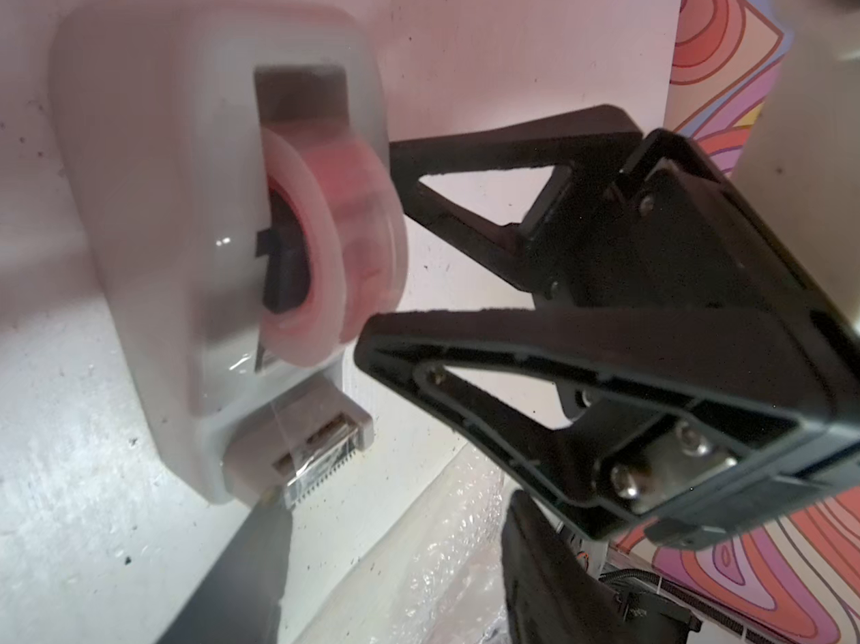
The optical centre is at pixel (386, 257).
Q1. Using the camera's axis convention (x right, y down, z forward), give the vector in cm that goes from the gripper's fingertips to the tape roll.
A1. (-1.2, -6.5, -0.8)

